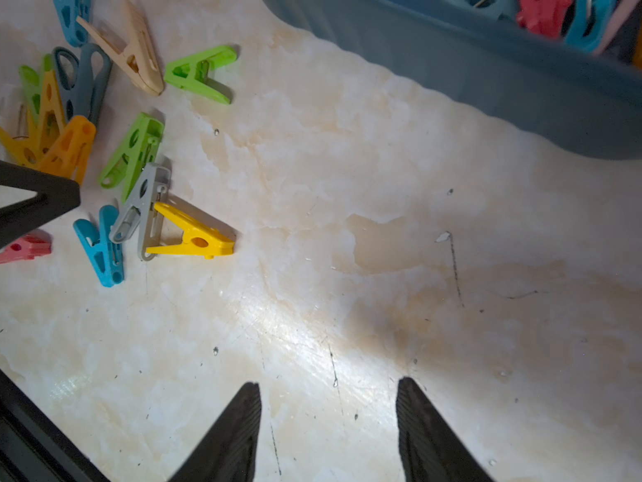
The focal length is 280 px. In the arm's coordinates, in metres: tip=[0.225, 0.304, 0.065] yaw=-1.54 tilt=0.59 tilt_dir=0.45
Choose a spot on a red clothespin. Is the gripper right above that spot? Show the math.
Red clothespin: at (28, 246)
Where the gripper would land: (359, 350)
Offset right in the picture ≈ -0.236 m
Offset up in the picture ≈ 0.052 m
Picture right, in the arm's axes = (cos(yaw), sin(yaw)) = (cos(-1.54), sin(-1.54)) = (0.031, -1.000)
Picture up, in the arm's axes = (-sin(yaw), cos(yaw)) = (1.000, 0.031)
Move = offset right × picture right + offset up × picture up = -0.236 × (0.031, -1.000) + 0.052 × (1.000, 0.031) = (0.045, 0.238) m
Target = tip + move = (0.225, 0.304) + (0.045, 0.238) = (0.270, 0.542) m
Distance to move = √(0.045² + 0.238²) = 0.242 m
Lined up (within 0.02 m)? 0.242 ≥ 0.02, so no
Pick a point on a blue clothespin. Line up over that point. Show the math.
Blue clothespin: at (80, 95)
Where the gripper would land: (359, 350)
Offset right in the picture ≈ -0.183 m
Offset up in the picture ≈ 0.145 m
Picture right, in the arm's axes = (cos(yaw), sin(yaw)) = (cos(-1.54), sin(-1.54)) = (0.031, -1.000)
Picture up, in the arm's axes = (-sin(yaw), cos(yaw)) = (1.000, 0.031)
Move = offset right × picture right + offset up × picture up = -0.183 × (0.031, -1.000) + 0.145 × (1.000, 0.031) = (0.139, 0.187) m
Target = tip + move = (0.225, 0.304) + (0.139, 0.187) = (0.364, 0.491) m
Distance to move = √(0.139² + 0.187²) = 0.233 m
Lined up before moving (within 0.02 m)? 0.233 ≥ 0.02, so no
